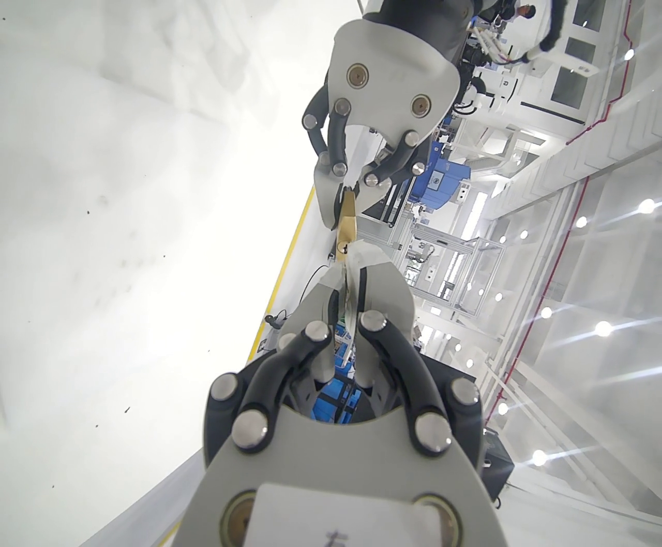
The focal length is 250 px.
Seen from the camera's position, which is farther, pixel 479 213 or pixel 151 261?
pixel 479 213

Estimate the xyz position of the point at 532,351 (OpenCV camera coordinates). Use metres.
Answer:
(3.428, 1.610, 4.172)

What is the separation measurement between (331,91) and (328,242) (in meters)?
2.87

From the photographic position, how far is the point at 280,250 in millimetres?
520

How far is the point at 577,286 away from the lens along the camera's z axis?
12.243 feet

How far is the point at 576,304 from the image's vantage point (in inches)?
143.79

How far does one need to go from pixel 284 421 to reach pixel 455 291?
11.783 ft

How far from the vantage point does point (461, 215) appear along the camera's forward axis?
6.14 metres

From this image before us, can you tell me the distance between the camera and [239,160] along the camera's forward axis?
1.060 ft

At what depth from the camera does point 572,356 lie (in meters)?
3.42

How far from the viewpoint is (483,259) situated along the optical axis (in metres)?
3.31

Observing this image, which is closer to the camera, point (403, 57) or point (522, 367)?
point (403, 57)

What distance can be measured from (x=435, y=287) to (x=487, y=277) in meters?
0.72

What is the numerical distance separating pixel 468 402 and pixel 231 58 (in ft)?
1.15

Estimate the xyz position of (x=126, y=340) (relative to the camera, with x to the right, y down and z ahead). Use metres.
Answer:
(-0.239, 0.092, 0.263)

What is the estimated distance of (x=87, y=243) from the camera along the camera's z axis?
19.6cm

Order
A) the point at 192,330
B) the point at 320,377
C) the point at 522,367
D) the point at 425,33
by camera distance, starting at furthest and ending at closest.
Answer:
the point at 522,367 → the point at 192,330 → the point at 425,33 → the point at 320,377

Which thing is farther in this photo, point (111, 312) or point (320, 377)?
point (111, 312)

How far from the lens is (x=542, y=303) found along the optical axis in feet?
14.18

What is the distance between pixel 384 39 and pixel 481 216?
282.65 inches

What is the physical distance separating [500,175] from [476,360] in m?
4.29

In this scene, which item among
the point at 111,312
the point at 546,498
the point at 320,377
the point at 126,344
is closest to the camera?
the point at 320,377

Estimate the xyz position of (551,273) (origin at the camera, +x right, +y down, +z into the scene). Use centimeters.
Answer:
(387.6, 25.2, 431.5)
